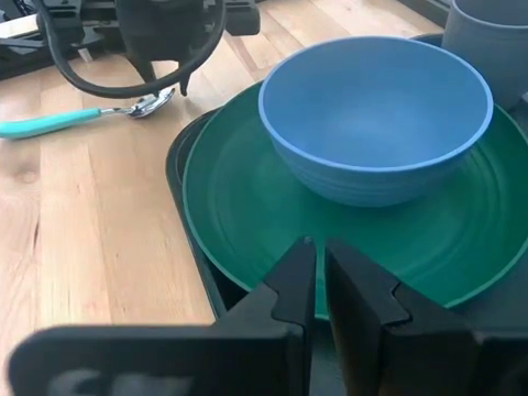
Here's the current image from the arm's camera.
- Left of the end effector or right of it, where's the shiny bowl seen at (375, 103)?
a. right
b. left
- a
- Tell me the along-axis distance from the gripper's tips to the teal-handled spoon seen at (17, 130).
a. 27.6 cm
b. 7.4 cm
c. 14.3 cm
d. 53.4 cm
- a
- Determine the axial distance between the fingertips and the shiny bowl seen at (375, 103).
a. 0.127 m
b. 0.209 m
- b
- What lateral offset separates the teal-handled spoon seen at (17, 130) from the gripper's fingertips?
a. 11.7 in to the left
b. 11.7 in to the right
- a
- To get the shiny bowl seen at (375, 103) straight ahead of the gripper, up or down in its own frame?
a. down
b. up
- b
